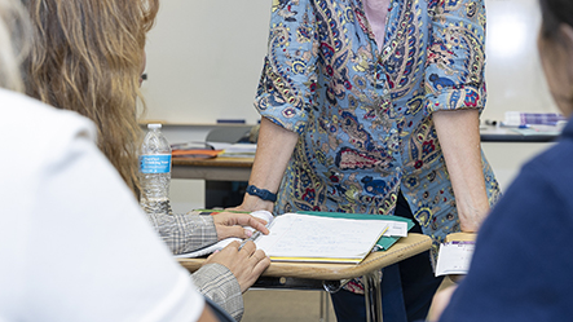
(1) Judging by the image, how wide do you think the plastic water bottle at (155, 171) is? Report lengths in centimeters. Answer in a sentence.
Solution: A gripper closing on the plastic water bottle at (155, 171) needs an opening of about 6 cm.
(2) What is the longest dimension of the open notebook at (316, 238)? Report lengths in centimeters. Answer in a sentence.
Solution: The true length of the open notebook at (316, 238), not its pixel size, is 40 cm.
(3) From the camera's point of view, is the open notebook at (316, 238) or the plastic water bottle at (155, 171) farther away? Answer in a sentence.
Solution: As for the plastic water bottle at (155, 171) and the open notebook at (316, 238), the farther away is the plastic water bottle.
